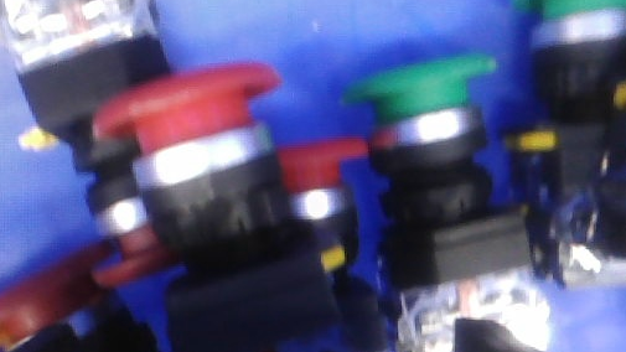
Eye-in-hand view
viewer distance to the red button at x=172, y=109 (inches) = 4
